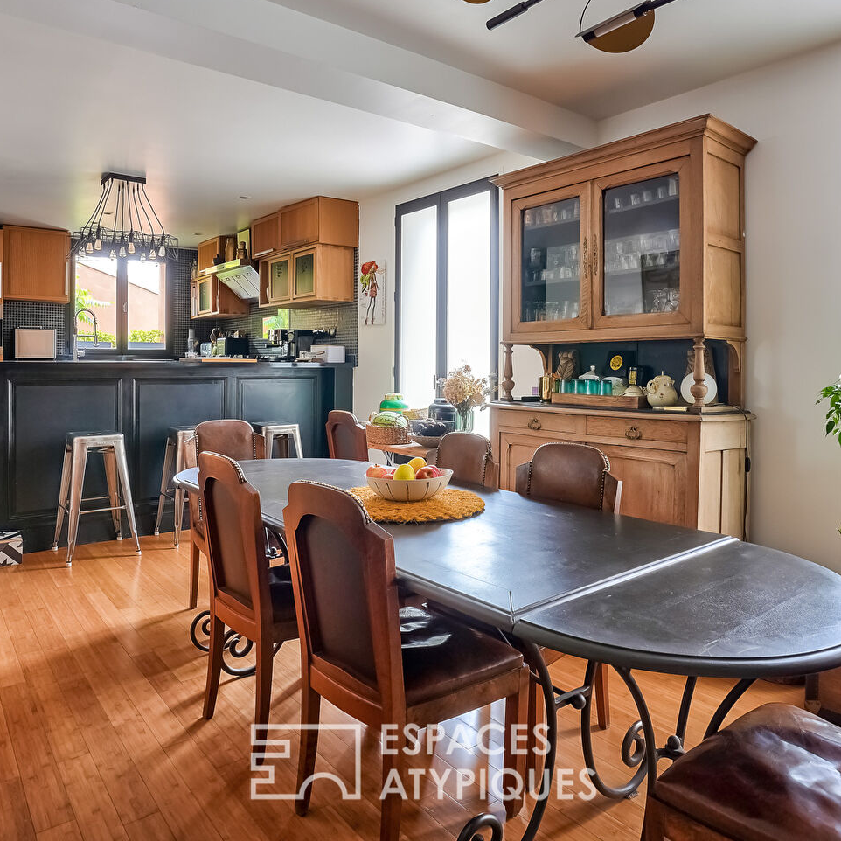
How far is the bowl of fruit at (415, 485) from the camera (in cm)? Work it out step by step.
Opposite edges: (368, 486), (453, 473)
Real size ≈ 28.6 cm
Apparent size = √((453 - 368)² + (486 - 473)²) = 86 px
Focal length ≈ 680 px
Depth = focal length × real size / apparent size = 680 × 28.6 / 86 = 226.1 cm
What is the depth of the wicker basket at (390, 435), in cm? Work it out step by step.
Opposite edges: (366, 436), (408, 432)
Real size ≈ 27.8 cm
Apparent size = √((408 - 366)² + (436 - 432)²) = 42 px
Depth = focal length × real size / apparent size = 680 × 27.8 / 42 = 450.1 cm
